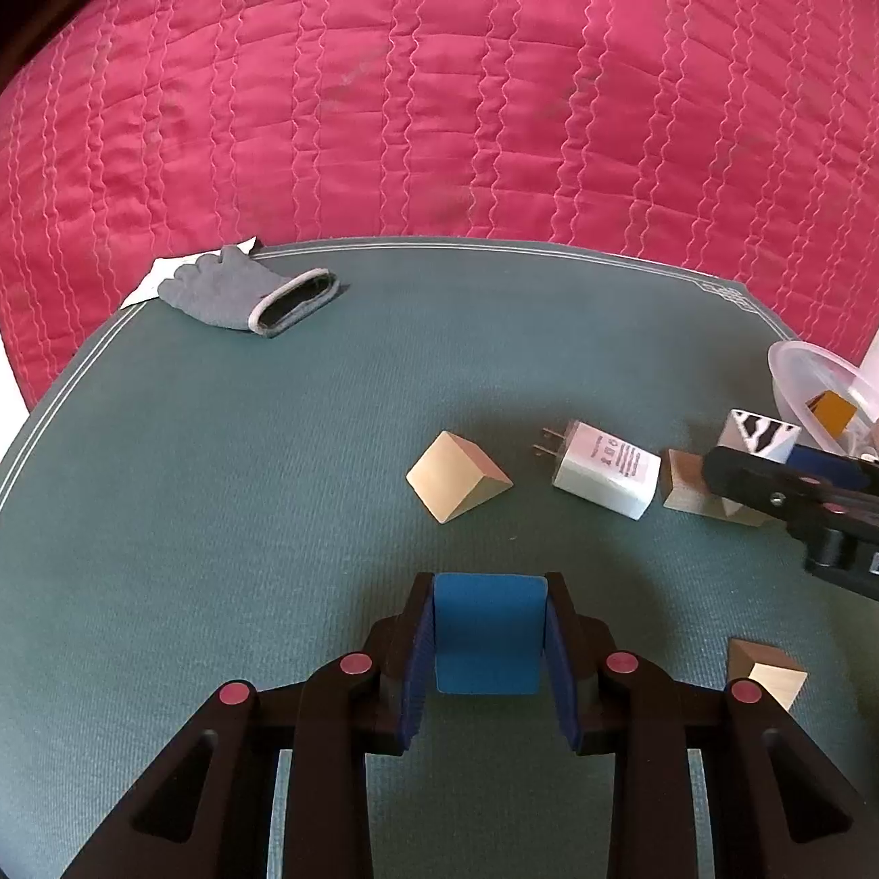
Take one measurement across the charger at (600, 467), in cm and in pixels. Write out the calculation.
True size ~ 4.5 cm
Edge pixels: (558, 449), (653, 490)
Size in the image = sqrt((653 - 558)**2 + (490 - 449)**2) = 103 px
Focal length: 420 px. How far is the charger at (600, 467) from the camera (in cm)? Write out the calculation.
Depth = focal length * true size / size in the image = 420 * 4.5 / 103 = 18.3 cm
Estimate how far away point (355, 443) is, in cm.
19.5
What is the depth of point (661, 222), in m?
0.432
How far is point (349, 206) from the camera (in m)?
0.371
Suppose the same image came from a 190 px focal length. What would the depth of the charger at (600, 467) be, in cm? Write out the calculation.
Depth = focal length * true size / size in the image = 190 * 4.5 / 103 = 8.3 cm
